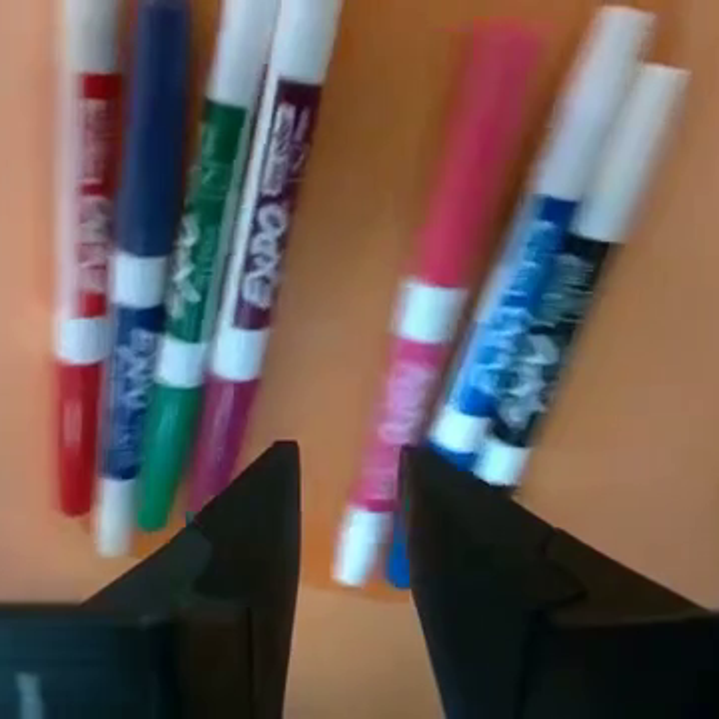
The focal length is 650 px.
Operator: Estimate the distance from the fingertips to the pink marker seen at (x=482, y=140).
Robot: 2.5 inches
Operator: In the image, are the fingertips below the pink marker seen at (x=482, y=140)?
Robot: yes
